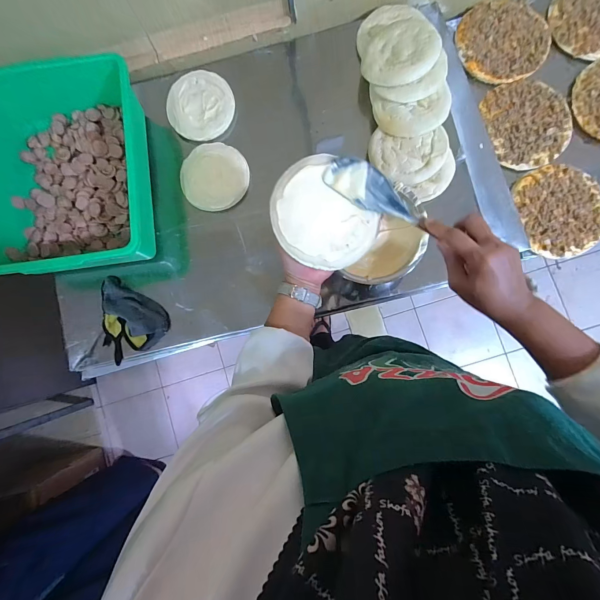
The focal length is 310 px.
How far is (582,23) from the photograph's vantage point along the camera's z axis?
2.334 ft

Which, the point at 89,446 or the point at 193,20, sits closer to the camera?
the point at 193,20

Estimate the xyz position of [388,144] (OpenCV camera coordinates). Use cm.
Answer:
(18.0, -31.6, 62.3)

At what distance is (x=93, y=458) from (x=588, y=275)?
2390mm

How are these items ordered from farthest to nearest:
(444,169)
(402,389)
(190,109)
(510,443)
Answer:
(190,109)
(444,169)
(402,389)
(510,443)

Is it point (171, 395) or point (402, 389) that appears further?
point (171, 395)

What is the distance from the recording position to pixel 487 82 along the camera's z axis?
724 millimetres

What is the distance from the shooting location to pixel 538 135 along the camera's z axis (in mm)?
694

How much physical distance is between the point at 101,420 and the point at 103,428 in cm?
3.8

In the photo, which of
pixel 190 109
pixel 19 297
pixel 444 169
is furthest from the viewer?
pixel 19 297

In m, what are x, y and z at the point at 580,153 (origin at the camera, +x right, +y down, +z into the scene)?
(0.650, -0.340, 0.713)

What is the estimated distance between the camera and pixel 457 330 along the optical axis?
135.4 cm

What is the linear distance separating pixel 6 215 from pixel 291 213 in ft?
2.027

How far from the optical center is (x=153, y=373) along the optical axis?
4.847ft

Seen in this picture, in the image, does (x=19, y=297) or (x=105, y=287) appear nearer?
(x=105, y=287)

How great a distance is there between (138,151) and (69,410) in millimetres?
1307

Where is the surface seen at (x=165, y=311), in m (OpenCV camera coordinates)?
(-0.281, 0.024, 0.645)

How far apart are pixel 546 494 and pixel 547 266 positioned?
1.621 metres

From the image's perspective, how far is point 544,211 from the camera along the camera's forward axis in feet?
2.201

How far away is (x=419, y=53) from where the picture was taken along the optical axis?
0.582m

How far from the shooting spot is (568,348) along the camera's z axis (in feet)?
1.109

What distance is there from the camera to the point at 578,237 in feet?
2.182

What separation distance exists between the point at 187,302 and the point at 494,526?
2.025 ft
